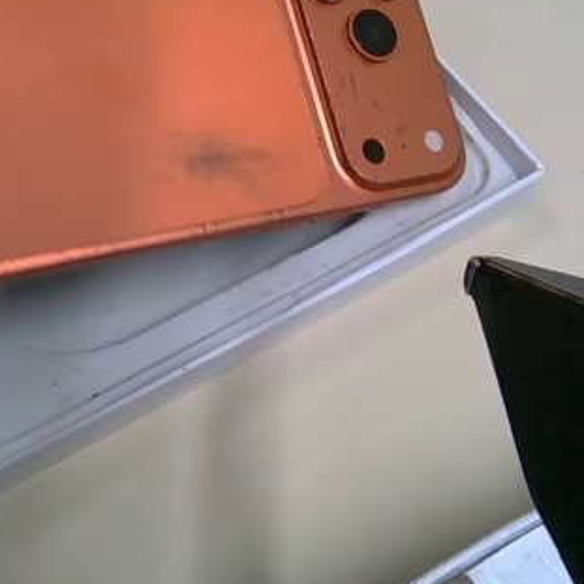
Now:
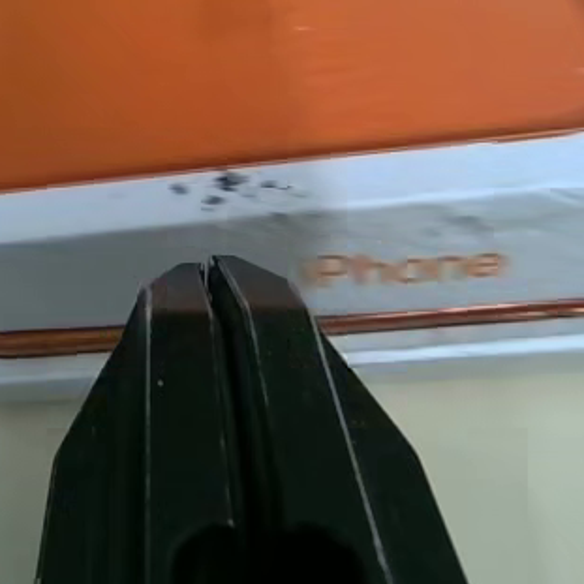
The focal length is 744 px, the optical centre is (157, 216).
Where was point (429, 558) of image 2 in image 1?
on the gripper
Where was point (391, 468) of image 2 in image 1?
on the gripper
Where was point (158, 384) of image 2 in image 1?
on the gripper
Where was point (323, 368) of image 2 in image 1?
on the gripper
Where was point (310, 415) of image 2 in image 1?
on the gripper
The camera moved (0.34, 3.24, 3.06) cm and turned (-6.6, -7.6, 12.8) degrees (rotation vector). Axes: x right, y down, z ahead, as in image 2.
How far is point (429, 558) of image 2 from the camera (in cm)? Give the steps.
In image 1: it moves with the camera, so can't triangulate
Estimated depth ≈ 5.6 cm
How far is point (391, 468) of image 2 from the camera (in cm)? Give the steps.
In image 1: it moves with the camera, so can't triangulate
Estimated depth ≈ 6.3 cm
